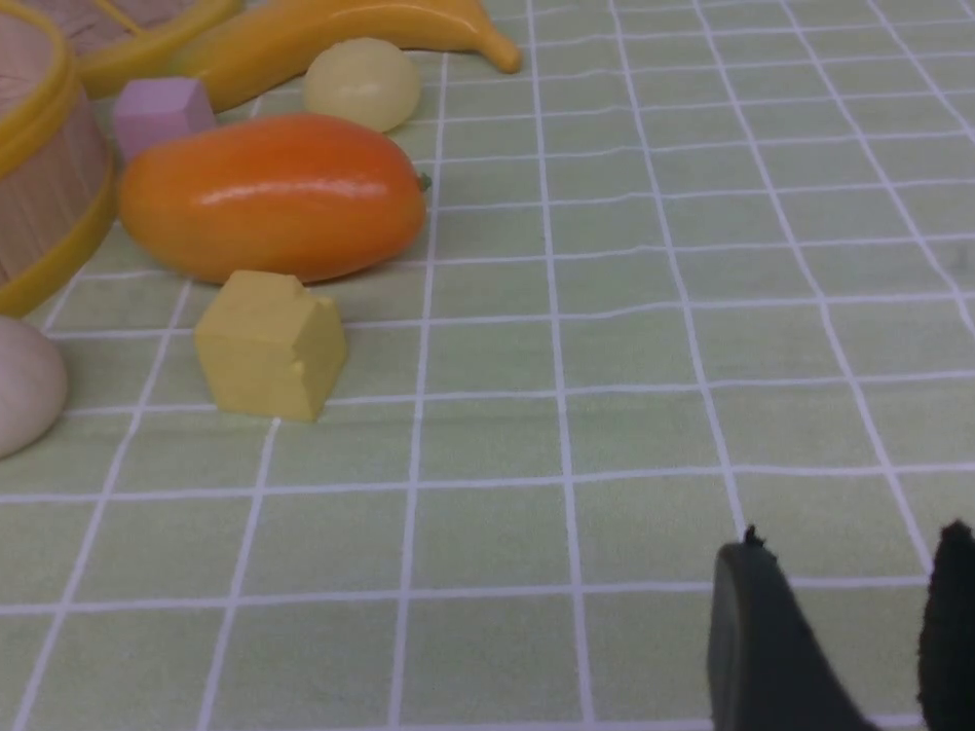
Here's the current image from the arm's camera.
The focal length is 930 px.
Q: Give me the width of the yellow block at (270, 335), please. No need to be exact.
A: 5 cm
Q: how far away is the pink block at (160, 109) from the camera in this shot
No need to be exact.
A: 41 cm
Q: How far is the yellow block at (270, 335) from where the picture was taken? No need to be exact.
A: 30 cm
